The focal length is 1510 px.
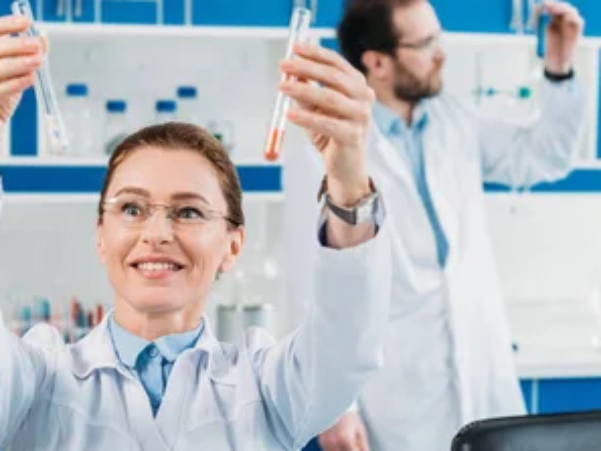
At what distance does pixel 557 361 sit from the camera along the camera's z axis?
3498mm

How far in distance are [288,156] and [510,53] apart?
4.45 ft

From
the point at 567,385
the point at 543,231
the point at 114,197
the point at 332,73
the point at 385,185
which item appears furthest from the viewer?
the point at 543,231

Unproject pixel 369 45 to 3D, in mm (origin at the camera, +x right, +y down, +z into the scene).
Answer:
(137, -359, 3029)

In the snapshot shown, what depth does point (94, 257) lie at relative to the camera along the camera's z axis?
4.04 m

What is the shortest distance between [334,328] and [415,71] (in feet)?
4.76

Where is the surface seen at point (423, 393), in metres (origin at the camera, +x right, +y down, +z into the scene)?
(0.25, 0.34, 3.02)

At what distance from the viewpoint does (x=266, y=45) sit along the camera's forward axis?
4064 mm

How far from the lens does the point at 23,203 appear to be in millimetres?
3916

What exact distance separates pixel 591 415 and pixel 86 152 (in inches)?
78.8

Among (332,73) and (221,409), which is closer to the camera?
(332,73)

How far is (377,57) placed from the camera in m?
3.03

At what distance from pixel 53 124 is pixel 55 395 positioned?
0.31 m

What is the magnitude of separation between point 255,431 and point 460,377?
1302 millimetres

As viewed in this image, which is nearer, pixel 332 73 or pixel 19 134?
pixel 332 73

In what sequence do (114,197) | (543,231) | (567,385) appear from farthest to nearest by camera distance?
(543,231) > (567,385) > (114,197)

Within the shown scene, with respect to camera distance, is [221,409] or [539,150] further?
[539,150]

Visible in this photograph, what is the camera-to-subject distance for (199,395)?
5.77 ft

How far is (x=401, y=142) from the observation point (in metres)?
3.05

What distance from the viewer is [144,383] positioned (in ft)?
5.77

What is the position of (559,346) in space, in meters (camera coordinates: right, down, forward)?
(0.64, 0.30, 3.75)

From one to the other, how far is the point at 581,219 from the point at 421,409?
1.51m

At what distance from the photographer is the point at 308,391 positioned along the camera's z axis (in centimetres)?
171
